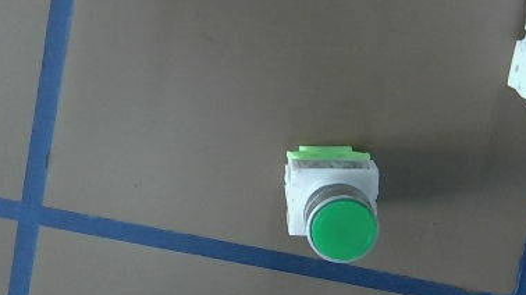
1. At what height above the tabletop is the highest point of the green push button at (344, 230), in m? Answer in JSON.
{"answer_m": 0.06}
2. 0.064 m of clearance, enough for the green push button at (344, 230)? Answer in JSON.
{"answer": true}
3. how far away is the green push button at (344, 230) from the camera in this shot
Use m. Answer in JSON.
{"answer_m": 0.24}
